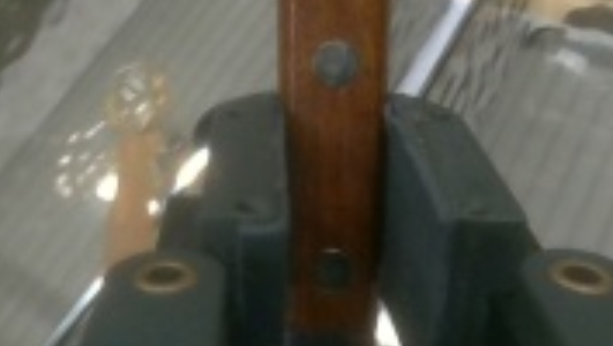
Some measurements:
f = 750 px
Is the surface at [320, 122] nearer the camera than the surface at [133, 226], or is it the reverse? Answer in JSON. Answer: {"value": "surface at [320, 122]"}
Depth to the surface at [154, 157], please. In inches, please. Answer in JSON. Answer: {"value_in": 12.5}
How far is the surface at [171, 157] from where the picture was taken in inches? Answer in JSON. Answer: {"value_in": 13.0}
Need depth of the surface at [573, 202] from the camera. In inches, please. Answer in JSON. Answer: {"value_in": 11.5}
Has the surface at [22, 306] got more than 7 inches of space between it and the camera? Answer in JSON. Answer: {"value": true}
